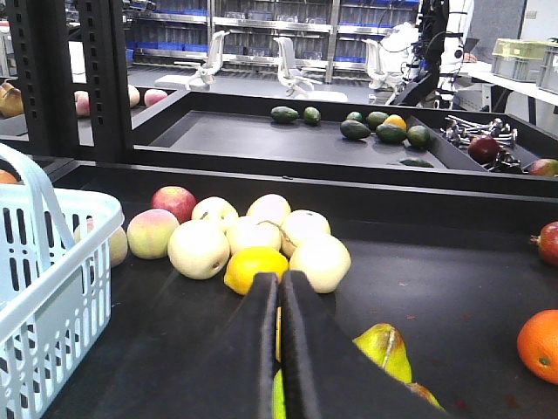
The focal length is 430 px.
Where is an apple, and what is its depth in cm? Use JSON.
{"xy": [198, 244], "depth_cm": 59.0}
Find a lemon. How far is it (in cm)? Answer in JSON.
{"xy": [255, 259], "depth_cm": 57.4}
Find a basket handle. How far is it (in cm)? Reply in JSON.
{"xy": [36, 179], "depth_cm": 33.4}
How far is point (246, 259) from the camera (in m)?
0.575
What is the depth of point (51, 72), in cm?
84.1
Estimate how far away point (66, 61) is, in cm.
86.1
